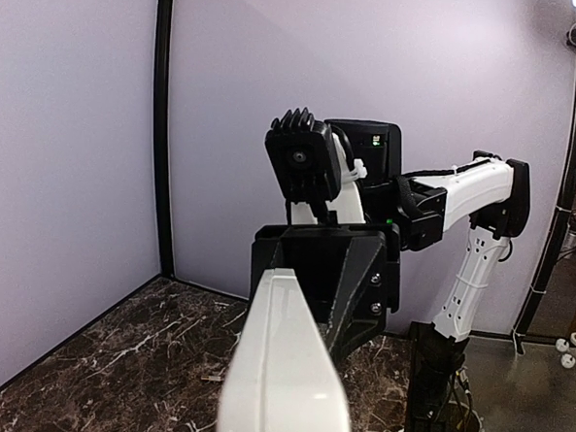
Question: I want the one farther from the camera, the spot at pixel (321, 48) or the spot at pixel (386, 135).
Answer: the spot at pixel (321, 48)

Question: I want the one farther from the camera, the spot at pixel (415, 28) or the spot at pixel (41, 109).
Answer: the spot at pixel (415, 28)

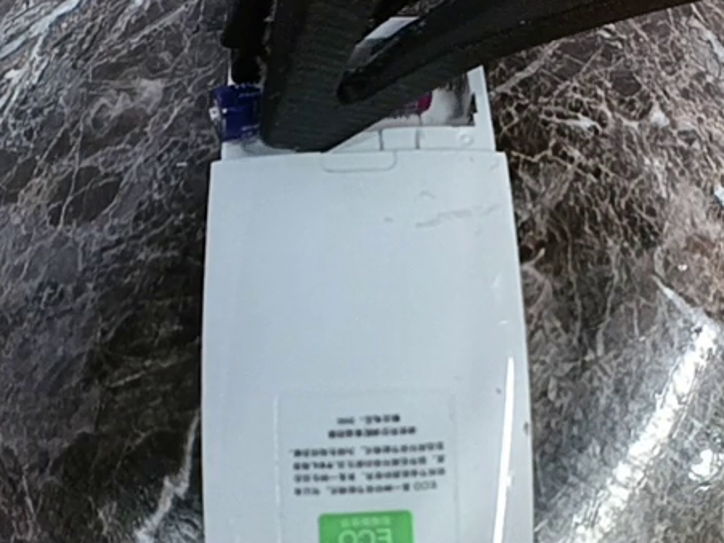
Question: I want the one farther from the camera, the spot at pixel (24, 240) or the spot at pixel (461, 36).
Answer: the spot at pixel (24, 240)

